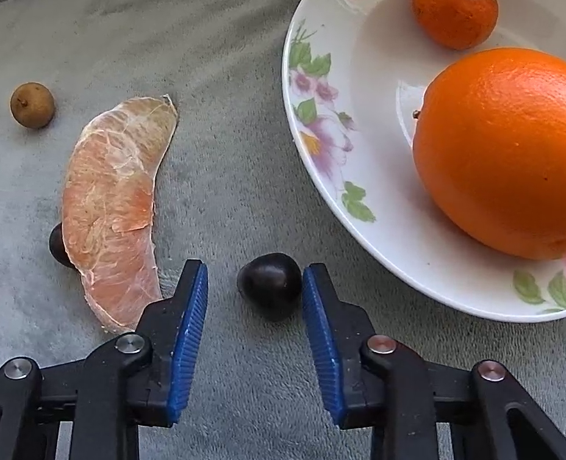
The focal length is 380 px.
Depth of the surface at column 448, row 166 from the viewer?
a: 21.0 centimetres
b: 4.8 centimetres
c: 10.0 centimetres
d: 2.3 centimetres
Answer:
c
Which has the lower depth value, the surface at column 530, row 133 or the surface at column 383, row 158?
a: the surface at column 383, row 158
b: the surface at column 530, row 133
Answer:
b
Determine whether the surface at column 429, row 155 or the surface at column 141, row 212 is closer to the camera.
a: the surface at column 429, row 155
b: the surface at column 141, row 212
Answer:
a
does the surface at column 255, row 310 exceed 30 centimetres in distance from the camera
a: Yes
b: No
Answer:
b
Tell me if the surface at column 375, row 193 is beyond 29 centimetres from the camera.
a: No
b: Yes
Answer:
a
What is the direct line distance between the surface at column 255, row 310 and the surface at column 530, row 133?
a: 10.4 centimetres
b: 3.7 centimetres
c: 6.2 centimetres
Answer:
a
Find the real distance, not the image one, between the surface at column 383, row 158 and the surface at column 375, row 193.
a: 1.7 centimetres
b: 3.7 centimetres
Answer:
a
